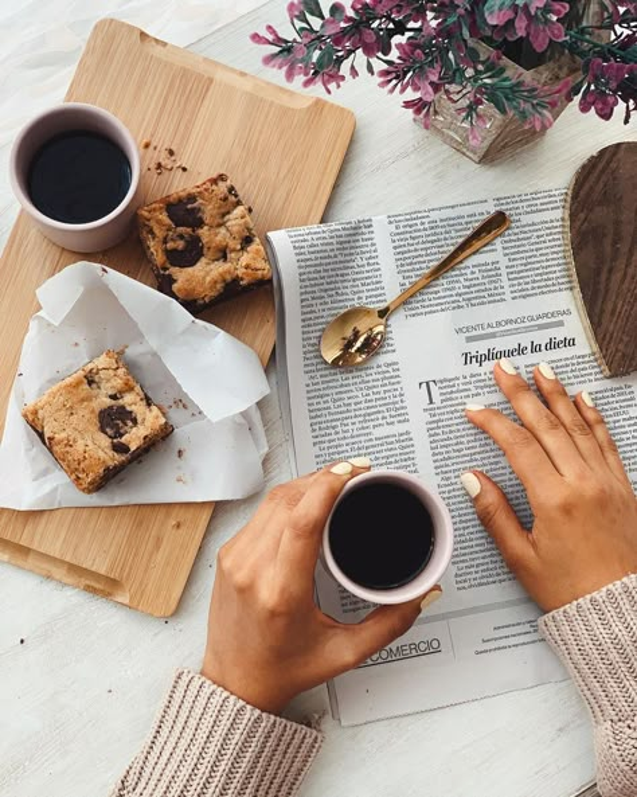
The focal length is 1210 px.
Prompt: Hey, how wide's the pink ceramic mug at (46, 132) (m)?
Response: 0.074 m.

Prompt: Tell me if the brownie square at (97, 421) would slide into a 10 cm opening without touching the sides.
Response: Yep.

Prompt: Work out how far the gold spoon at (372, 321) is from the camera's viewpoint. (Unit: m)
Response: 0.745 m.

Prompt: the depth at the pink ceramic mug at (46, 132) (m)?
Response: 0.693 m.

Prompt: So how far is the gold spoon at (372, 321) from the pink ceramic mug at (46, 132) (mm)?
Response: 223 mm.

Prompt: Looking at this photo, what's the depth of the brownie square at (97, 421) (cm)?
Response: 71.1 cm.

